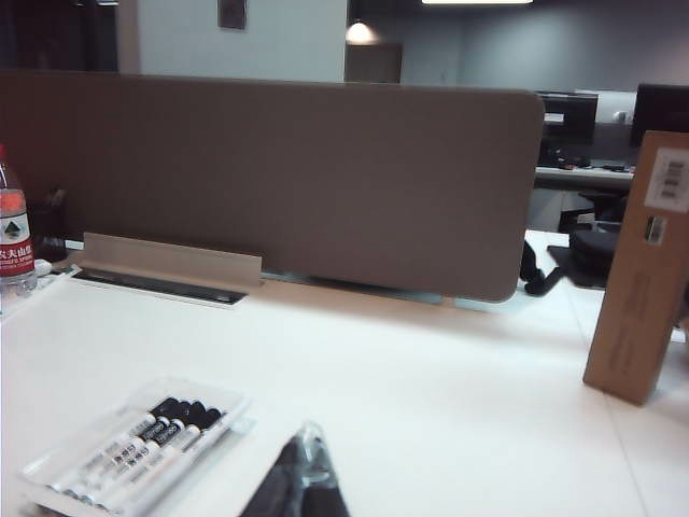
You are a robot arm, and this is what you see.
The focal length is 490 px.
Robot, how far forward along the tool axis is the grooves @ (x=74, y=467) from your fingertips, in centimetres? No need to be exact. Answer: 17 centimetres
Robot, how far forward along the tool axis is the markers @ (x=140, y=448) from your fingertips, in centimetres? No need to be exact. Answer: 20 centimetres
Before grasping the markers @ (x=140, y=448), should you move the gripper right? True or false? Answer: false
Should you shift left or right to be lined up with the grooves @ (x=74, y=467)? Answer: left
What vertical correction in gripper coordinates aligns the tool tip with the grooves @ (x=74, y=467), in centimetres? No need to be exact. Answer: down by 26 centimetres
